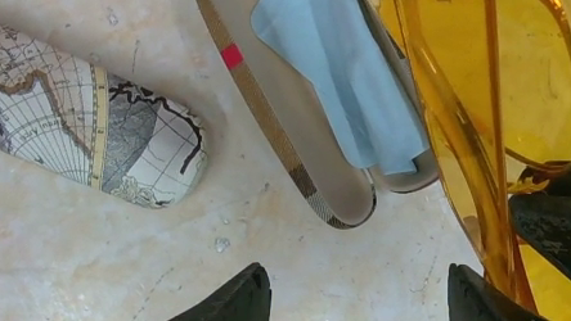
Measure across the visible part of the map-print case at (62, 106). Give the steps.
Real size ≈ 5.8 cm
Edge pixels: (38, 163), (83, 60)
Size in the image = √((83 - 38)² + (163 - 60)²) = 112 px
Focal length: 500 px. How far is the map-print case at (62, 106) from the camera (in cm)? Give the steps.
Distance from the camera = focal length · real size / size in the image = 500 · 5.8 / 112 = 25.9 cm
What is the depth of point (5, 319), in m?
0.289
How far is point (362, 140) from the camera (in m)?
0.292
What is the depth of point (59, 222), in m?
0.290
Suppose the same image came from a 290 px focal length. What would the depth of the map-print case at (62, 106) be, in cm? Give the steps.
Distance from the camera = focal length · real size / size in the image = 290 · 5.8 / 112 = 15.0 cm
